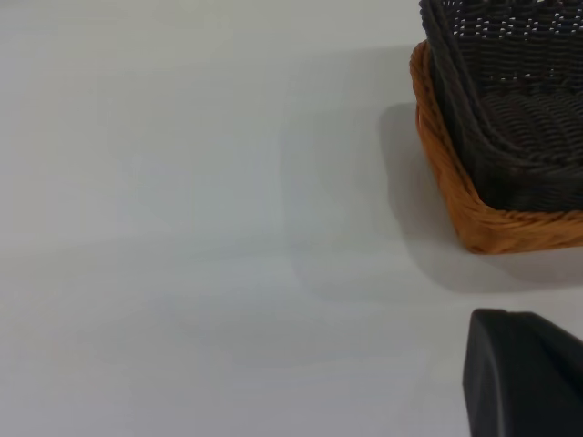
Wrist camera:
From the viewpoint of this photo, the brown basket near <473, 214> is 0.390 m away.
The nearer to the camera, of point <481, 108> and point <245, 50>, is point <481, 108>.
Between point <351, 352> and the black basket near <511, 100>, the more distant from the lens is the black basket near <511, 100>.
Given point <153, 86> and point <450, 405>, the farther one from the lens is point <153, 86>.
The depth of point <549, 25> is 0.496 m.
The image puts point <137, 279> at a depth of 0.442 m.
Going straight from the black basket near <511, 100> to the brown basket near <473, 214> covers 0.180 m.
